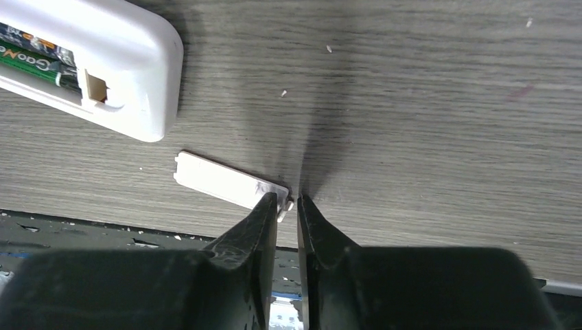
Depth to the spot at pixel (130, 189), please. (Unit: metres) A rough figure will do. Depth: 0.17 m.
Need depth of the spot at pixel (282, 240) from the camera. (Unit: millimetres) Depth: 181 mm.
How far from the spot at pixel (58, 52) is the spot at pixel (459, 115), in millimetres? I get 137 mm.
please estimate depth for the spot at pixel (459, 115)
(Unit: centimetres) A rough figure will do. Maybe 11 cm.
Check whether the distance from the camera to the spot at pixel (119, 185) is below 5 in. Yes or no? No.
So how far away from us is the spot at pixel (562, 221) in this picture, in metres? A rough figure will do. Roughly 0.13 m.
